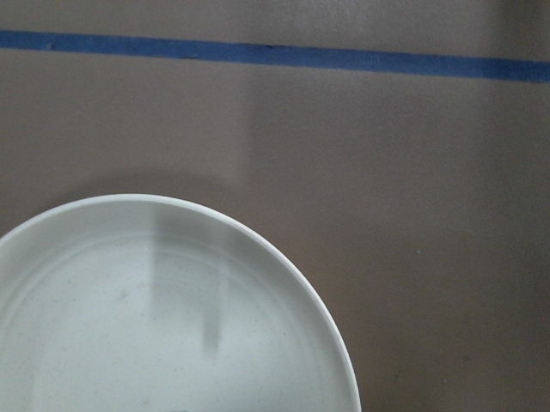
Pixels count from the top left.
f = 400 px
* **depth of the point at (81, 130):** 20.6 cm
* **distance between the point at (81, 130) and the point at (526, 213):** 22.4 cm
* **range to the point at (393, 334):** 19.2 cm
